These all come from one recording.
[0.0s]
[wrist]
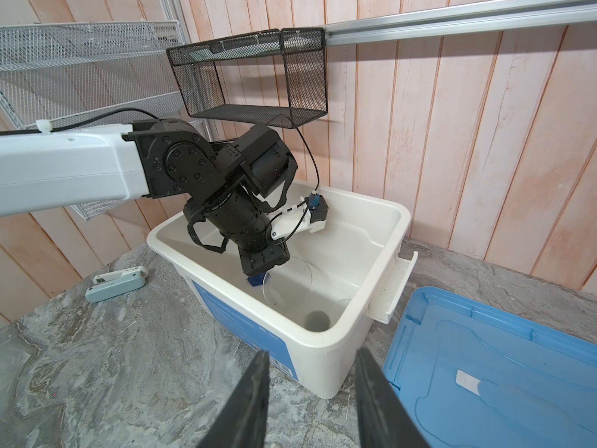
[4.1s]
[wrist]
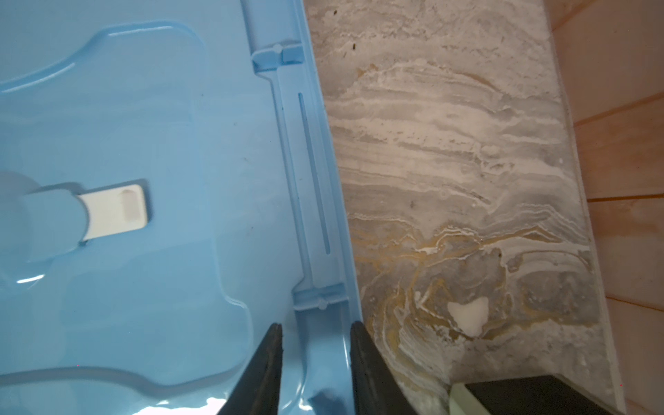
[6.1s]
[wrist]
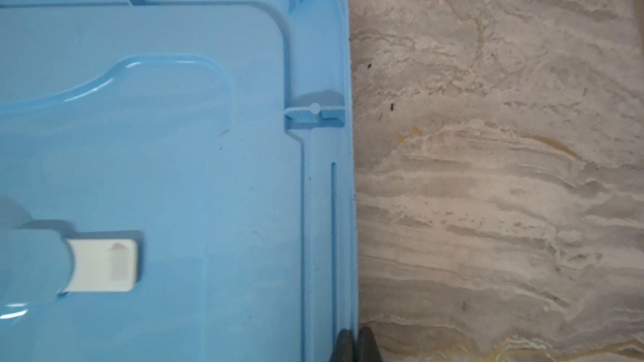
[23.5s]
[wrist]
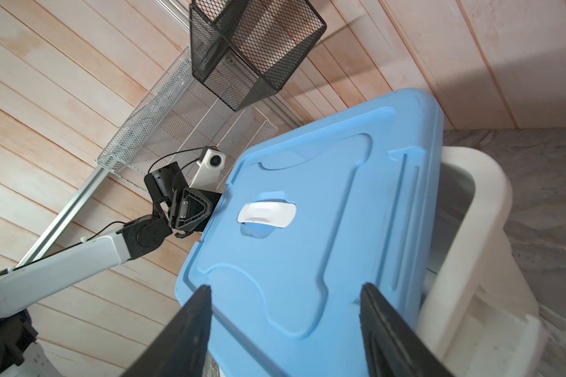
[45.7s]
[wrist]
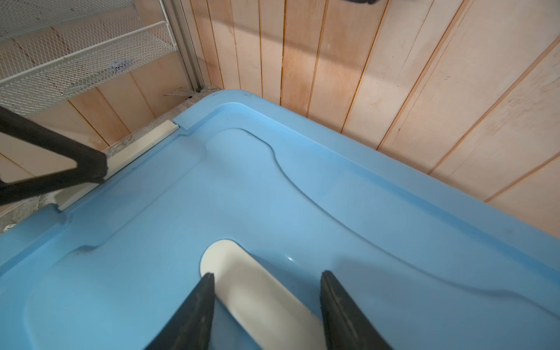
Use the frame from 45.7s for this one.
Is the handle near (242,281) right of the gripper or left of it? left
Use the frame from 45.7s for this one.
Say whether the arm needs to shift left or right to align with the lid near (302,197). right
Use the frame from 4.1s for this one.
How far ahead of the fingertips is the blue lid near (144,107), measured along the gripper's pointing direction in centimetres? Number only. 5.4
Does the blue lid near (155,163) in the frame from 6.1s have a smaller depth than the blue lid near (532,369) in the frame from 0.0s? Yes.
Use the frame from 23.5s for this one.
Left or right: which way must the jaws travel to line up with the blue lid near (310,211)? right
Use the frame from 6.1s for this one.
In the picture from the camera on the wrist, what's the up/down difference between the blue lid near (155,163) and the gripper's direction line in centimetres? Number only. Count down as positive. -4.9
